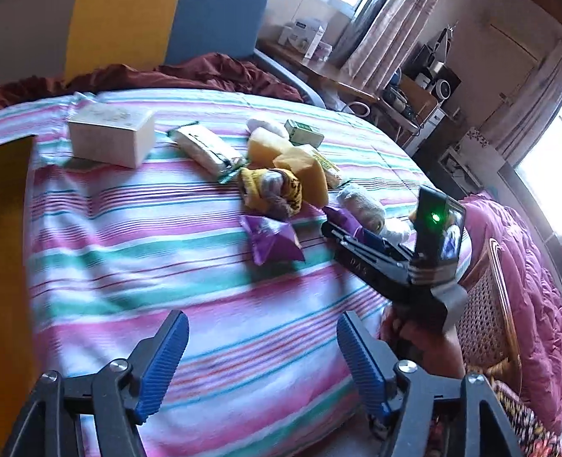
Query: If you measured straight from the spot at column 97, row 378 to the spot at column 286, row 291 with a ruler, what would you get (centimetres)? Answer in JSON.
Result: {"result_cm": 18.7}
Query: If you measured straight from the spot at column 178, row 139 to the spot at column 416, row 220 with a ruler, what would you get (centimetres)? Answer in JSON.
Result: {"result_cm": 28.4}
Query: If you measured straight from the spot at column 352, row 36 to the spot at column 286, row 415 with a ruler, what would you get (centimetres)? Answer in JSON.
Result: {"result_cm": 193.6}
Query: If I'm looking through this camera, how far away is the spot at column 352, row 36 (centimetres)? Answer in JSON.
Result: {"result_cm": 135.5}
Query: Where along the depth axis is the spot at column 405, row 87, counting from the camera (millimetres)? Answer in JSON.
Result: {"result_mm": 1863}
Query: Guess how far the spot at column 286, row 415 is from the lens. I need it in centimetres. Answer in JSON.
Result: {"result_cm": 16.0}
